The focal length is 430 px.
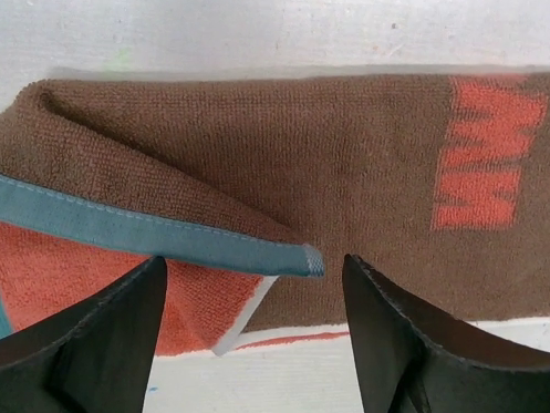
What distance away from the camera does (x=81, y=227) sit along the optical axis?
0.14 m

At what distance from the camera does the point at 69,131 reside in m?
0.14

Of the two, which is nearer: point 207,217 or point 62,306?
point 207,217

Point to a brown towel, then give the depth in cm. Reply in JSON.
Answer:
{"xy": [361, 166], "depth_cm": 17.3}

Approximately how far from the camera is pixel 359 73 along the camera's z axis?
0.537 ft

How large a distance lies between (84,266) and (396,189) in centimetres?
13.5

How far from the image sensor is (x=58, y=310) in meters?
0.19

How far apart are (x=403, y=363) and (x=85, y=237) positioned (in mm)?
109

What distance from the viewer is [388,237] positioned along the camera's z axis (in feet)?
0.62

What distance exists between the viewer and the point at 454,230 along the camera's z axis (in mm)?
190

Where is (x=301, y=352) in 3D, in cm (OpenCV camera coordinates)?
(1.4, 7.4, 22.1)

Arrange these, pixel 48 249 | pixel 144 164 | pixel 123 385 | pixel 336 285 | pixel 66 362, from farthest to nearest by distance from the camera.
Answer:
pixel 336 285
pixel 48 249
pixel 144 164
pixel 123 385
pixel 66 362

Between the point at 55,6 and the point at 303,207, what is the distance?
116 millimetres

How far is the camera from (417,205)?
0.601 feet

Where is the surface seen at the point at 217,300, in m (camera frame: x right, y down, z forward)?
(-0.023, 0.037, 0.174)

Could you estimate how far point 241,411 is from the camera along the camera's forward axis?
0.768ft

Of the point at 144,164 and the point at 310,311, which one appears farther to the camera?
the point at 310,311

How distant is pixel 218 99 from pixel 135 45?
1.37 inches
